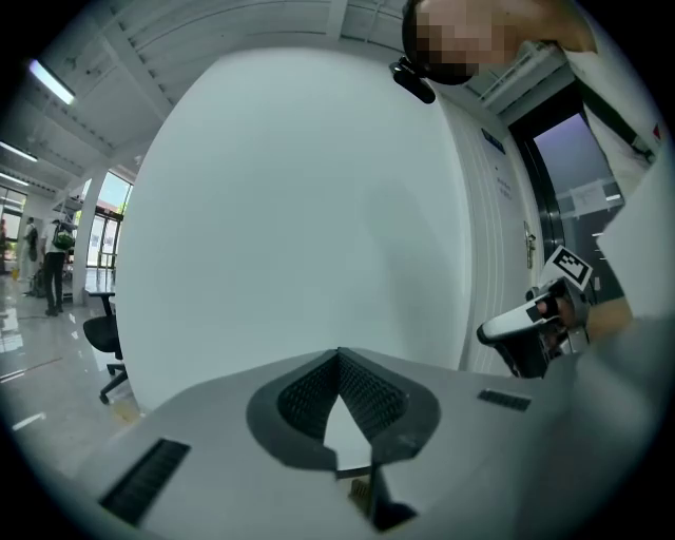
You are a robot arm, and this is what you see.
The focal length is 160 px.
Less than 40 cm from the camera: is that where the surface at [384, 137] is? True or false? False
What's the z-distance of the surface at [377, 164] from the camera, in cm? ~48.3 cm
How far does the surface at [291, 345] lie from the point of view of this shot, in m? ~0.399 m
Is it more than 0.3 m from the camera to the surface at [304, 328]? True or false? True
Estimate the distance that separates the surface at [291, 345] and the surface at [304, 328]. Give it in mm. ~60 mm
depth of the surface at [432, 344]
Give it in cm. ~47.5 cm
